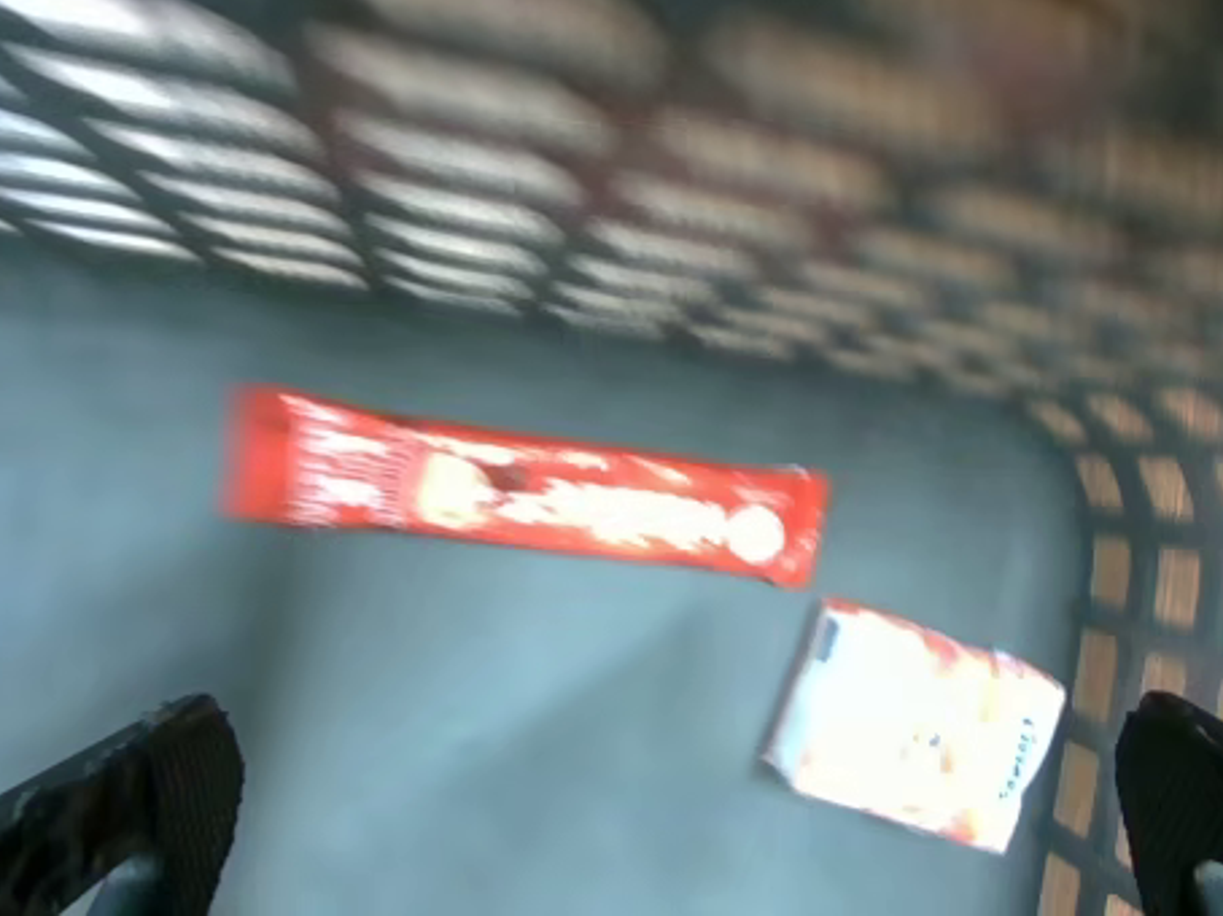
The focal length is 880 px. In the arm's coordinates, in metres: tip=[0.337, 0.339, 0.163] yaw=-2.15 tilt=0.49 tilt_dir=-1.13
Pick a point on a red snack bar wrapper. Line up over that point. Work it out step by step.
Red snack bar wrapper: pixel (343, 467)
Spot straight below the gripper: (540, 534)
Offset right in the image ~ -0.050 m
Offset up in the image ~ 0.018 m
Image right, in the arm's axes = (cos(yaw), sin(yaw)) = (cos(-2.15), sin(-2.15)) = (-0.547, -0.837)
Image up, in the arm's axes = (-sin(yaw), cos(yaw)) = (0.837, -0.547)
Move = offset right * image right + offset up * image up = -0.050 * (-0.547, -0.837) + 0.018 * (0.837, -0.547) = (0.042, 0.032) m
Goal = tip + move = (0.337, 0.339) + (0.042, 0.032) = (0.379, 0.371) m
Distance to move = sqrt(0.042**2 + 0.032**2) = 0.053 m
Lined up before the move (within 0.02 m)? 0.053 >= 0.02, so no
